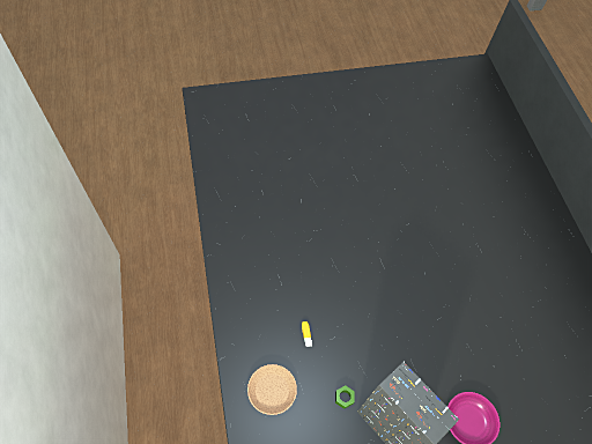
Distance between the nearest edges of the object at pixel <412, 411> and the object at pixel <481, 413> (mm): 47
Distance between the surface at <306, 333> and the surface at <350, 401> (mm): 144
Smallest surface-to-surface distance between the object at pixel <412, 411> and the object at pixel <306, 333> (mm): 139
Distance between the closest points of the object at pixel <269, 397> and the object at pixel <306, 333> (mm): 59
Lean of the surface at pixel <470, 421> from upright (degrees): 90
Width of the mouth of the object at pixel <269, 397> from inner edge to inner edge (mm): 83
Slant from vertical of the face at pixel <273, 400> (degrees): 89
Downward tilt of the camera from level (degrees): 60
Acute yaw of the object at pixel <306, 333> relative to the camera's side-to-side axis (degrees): 80
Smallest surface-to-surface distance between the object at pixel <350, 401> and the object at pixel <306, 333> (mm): 92
